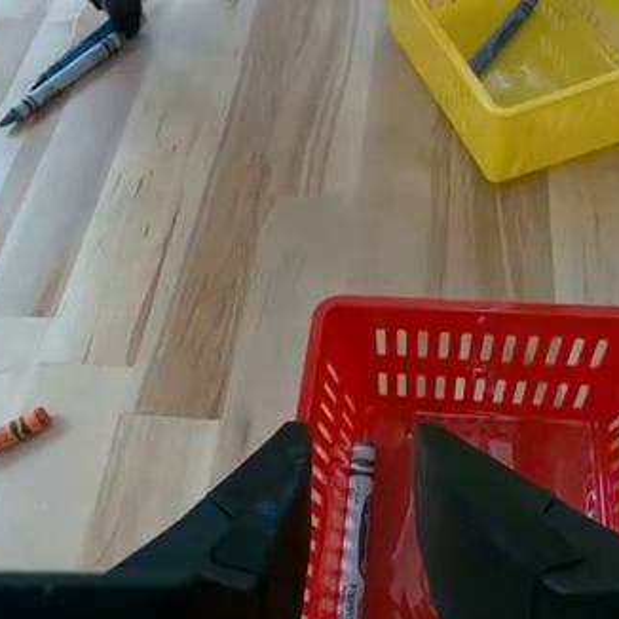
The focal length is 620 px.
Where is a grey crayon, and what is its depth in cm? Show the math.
Location: (99, 54)
Opposite edges: (0, 126), (120, 36)
Span in pixels = sqrt((120 - 0)^2 + (126 - 36)^2) = 150 px
True span: about 9.0 cm
Distance from the camera = focal length * true span / span in pixels = 620 * 9.0 / 150 = 37.2 cm
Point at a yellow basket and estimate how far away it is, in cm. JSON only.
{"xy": [604, 38], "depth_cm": 31.0}
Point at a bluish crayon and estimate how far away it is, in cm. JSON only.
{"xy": [490, 48], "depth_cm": 31.9}
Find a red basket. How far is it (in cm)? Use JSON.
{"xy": [562, 382], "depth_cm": 21.2}
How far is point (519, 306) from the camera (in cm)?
19.2
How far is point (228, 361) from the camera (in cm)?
26.3
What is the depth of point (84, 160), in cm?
33.6
